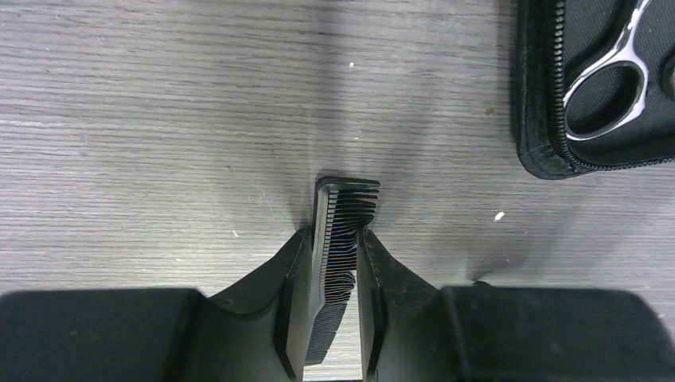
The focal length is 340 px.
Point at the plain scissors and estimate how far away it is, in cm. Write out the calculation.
Location: (619, 56)
Edges: (580, 69), (648, 71)
Span in pixels = √((648 − 580)² + (71 − 69)²) = 68 px
Physical span ≈ 1.9 cm
Depth = focal length × physical span / span in pixels = 340 × 1.9 / 68 = 9.5 cm
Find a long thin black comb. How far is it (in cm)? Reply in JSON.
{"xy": [345, 196], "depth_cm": 13.3}
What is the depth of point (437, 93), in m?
0.11
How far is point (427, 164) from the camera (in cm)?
12.7
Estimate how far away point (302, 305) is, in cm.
13.1
